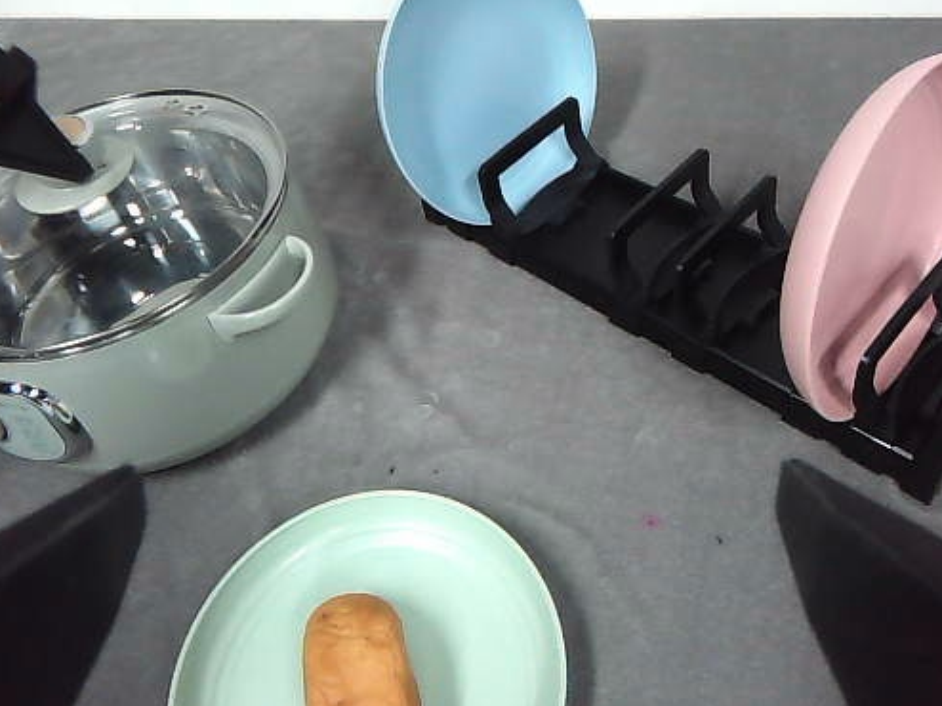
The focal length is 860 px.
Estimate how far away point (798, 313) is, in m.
0.416
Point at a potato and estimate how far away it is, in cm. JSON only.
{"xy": [363, 668], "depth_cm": 40.5}
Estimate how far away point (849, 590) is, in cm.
9.4
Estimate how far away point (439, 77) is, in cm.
62.6
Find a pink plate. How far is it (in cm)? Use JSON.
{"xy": [893, 250], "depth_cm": 52.2}
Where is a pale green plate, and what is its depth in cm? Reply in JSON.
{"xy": [225, 676], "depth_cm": 45.5}
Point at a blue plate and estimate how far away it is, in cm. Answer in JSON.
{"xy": [483, 58], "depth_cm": 64.7}
